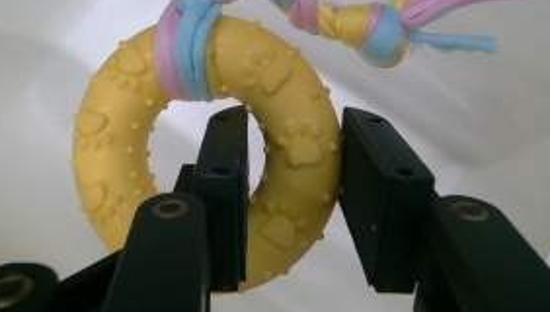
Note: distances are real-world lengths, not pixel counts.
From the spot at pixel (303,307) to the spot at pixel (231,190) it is 162mm.
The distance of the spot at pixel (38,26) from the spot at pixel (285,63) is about 190mm.
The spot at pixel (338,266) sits 223mm from the camera.
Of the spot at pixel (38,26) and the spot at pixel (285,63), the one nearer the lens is the spot at pixel (285,63).
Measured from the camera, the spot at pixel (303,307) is 220mm away.
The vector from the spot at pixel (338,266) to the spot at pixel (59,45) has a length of 196mm.
